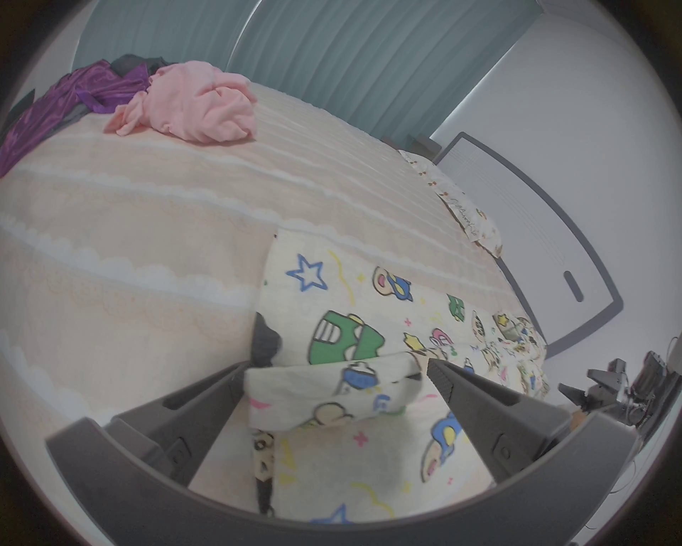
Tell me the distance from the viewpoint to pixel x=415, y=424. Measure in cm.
It's 8.6 centimetres away.

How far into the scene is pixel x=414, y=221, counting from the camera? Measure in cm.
Somewhere near 33.6 centimetres.

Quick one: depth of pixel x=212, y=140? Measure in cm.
About 16.4 centimetres.

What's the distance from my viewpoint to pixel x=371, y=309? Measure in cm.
It's about 13.3 centimetres away.

